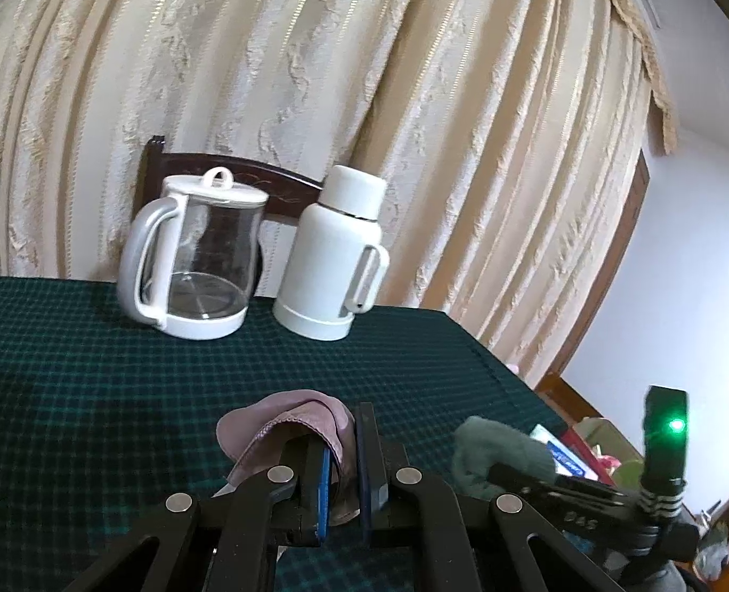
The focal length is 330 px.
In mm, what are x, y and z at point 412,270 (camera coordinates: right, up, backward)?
(123, 67, -844)

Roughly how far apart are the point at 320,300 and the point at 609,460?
0.518 metres

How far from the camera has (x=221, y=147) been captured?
1.802ft

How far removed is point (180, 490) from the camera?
0.623 feet

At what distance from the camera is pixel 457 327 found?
2.456ft

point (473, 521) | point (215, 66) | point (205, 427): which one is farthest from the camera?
point (215, 66)

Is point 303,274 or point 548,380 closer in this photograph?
point 303,274

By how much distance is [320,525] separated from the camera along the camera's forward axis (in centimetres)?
6.2

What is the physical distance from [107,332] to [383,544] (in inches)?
15.43

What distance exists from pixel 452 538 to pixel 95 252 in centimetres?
61.0

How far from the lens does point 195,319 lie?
0.354m

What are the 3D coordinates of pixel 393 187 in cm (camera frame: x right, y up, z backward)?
(7.1, 26.4, -77.2)

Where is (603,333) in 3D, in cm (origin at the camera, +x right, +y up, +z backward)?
(198.6, -25.3, -218.8)

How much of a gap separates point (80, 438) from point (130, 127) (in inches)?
17.25

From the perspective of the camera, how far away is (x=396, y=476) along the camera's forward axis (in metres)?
0.077

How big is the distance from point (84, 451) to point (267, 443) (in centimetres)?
21.3

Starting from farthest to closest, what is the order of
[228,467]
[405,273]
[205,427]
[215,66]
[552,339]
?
[552,339]
[405,273]
[215,66]
[205,427]
[228,467]

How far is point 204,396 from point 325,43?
659mm

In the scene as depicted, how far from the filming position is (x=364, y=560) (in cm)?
19.4

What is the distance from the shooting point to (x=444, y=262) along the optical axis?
90.8 centimetres

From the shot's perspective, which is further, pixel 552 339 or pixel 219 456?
pixel 552 339

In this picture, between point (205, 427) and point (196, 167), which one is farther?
point (196, 167)

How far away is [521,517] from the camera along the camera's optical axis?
0.189ft
